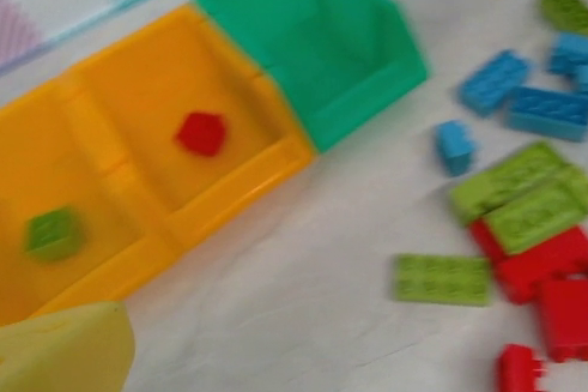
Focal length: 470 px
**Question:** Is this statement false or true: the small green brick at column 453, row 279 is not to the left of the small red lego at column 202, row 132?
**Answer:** True.

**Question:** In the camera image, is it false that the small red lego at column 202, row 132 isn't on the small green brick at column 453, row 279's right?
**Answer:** No.

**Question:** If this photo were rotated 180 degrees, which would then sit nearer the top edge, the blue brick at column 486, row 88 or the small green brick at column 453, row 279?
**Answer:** The small green brick.

